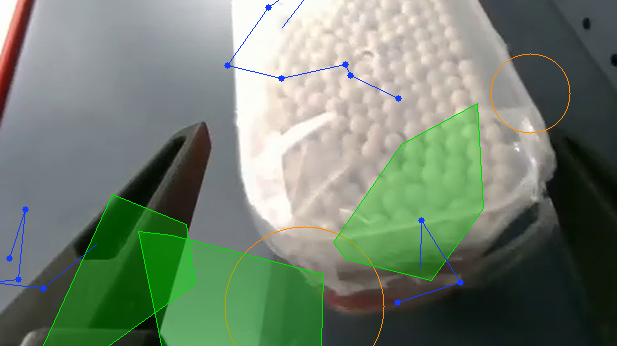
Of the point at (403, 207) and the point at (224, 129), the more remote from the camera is the point at (224, 129).
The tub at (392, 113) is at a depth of 8.6 cm.
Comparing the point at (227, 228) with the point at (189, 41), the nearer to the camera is the point at (227, 228).
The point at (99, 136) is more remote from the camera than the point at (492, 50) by 10.4 cm.
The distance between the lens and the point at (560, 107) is 17.6 cm.
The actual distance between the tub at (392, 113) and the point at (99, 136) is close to 15.4 cm.
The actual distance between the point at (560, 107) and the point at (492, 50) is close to 11.0 cm.
